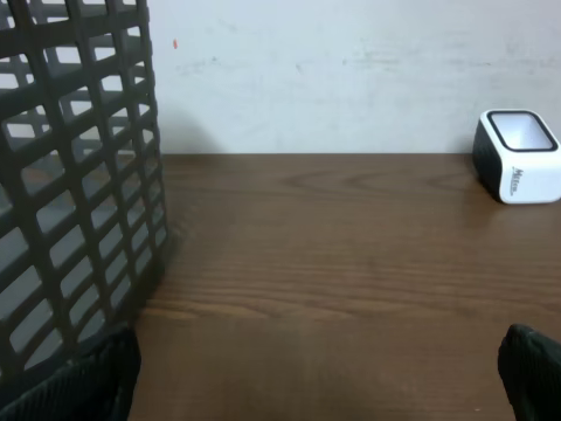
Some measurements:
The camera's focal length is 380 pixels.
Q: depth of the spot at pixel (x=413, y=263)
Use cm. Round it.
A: 37 centimeters
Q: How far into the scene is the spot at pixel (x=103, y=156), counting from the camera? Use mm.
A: 247 millimeters
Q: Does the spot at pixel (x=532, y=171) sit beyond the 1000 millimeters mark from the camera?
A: nope
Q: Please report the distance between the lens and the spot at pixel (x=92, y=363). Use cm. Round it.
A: 8 centimeters
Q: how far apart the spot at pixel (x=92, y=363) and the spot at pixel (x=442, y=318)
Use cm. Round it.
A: 29 centimeters
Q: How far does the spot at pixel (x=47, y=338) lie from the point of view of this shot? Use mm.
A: 219 millimeters
